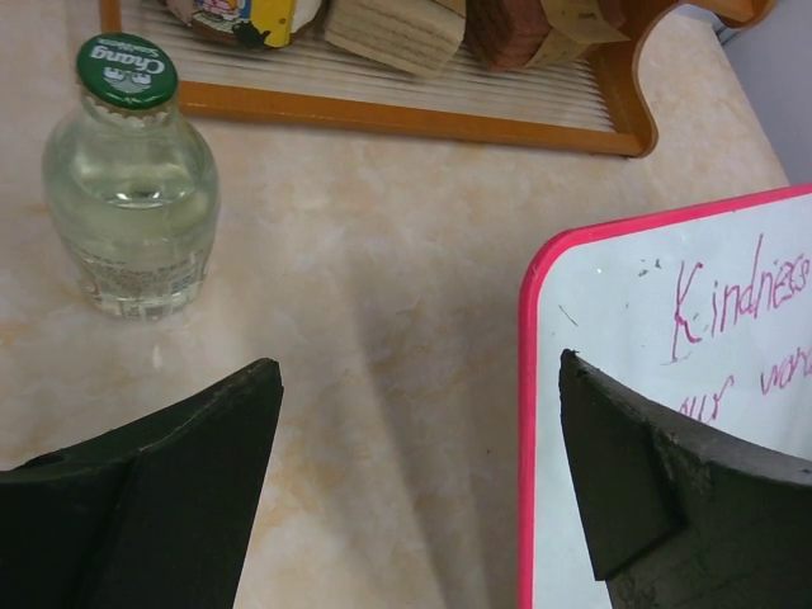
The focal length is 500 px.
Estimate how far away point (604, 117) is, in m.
0.540
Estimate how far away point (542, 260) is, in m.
0.175
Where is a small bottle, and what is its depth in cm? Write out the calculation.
Pixel: (128, 168)
Opposite edges: (51, 210), (205, 144)
Span in the image = √((205 - 51)² + (210 - 144)²) = 168 px
Physical span ≈ 5.9 cm
Depth = focal length · physical span / span in the image = 500 · 5.9 / 168 = 17.6 cm
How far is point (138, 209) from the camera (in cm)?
17.8
